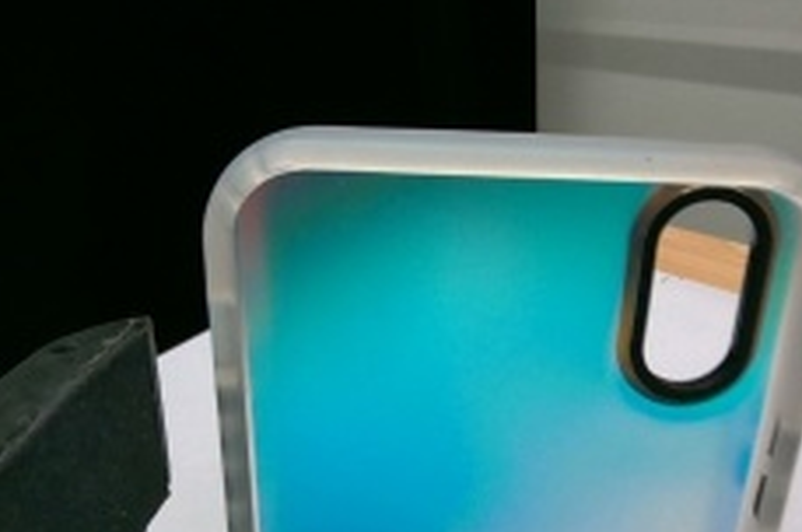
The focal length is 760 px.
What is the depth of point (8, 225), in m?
1.089
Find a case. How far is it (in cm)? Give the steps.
Location: (495, 439)
Opposite edges: (220, 412), (801, 438)
Size in pixels = √((801 − 220)² + (438 − 412)²) = 582 px
Real size ≈ 6.5 cm
Distance = focal length × real size / size in pixels = 760 × 6.5 / 582 = 8.5 cm
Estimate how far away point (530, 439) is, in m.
0.086
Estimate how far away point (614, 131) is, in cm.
168.6
